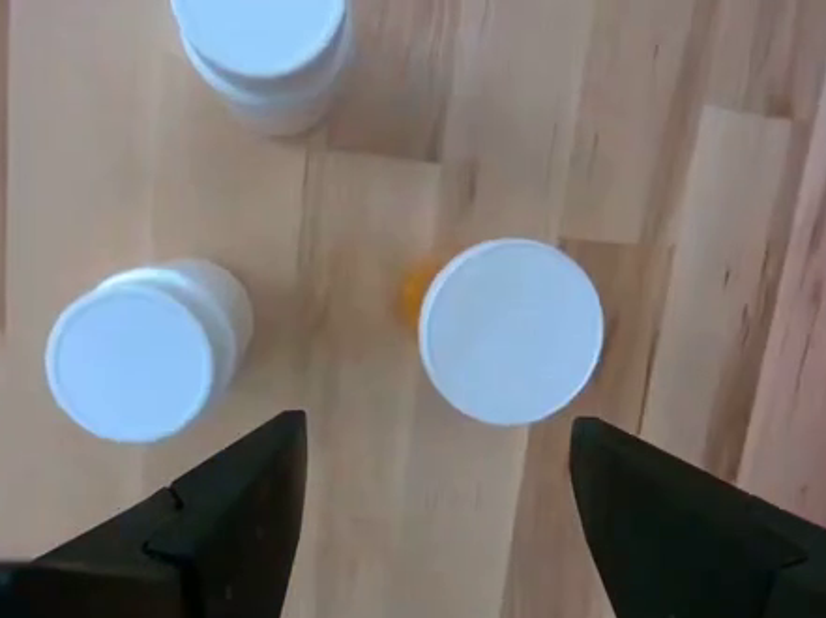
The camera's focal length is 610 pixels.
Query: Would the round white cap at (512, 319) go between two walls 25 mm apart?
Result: Nope
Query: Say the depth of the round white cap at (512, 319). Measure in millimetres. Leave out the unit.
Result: 144
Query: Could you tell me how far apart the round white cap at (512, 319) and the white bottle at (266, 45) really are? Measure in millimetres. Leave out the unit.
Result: 80
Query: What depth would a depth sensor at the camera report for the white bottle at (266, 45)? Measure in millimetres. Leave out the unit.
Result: 123
